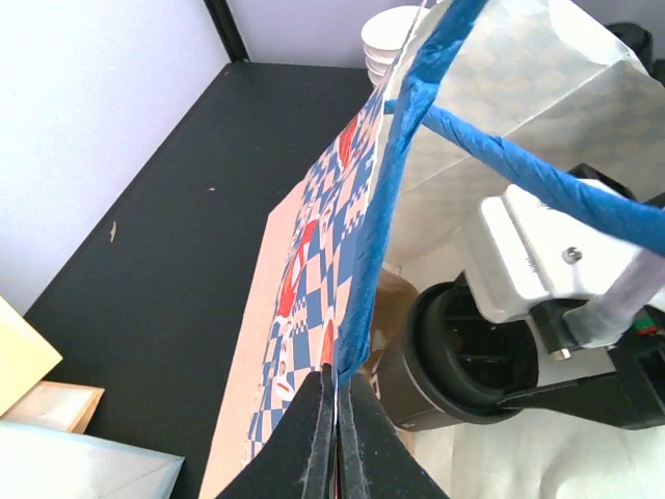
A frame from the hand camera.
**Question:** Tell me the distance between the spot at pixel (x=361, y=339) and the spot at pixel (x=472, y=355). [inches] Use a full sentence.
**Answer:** The distance of the spot at pixel (x=361, y=339) from the spot at pixel (x=472, y=355) is about 6.6 inches.

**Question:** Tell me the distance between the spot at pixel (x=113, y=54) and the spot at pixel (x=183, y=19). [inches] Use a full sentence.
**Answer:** The distance of the spot at pixel (x=113, y=54) from the spot at pixel (x=183, y=19) is about 6.5 inches.

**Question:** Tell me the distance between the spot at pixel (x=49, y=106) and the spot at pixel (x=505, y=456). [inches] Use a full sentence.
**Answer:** The distance of the spot at pixel (x=49, y=106) from the spot at pixel (x=505, y=456) is about 27.1 inches.

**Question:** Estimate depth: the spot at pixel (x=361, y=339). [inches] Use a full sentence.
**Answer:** The spot at pixel (x=361, y=339) lies at roughly 3.6 inches from the camera.

